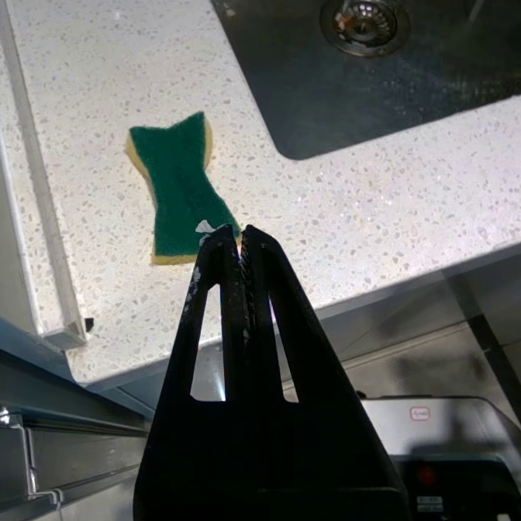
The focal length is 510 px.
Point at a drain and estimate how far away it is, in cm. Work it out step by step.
Pixel: (365, 15)
Edge pixels: (320, 21), (408, 21)
Size in pixels = 408 - 320 = 88 px
Real size ≈ 11.7 cm
Distance from the camera = focal length · real size / size in pixels = 510 · 11.7 / 88 = 67.8 cm
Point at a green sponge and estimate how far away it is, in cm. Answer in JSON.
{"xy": [168, 151], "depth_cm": 34.0}
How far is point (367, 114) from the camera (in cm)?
61.6
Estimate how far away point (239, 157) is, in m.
0.342
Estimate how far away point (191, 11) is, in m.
0.391
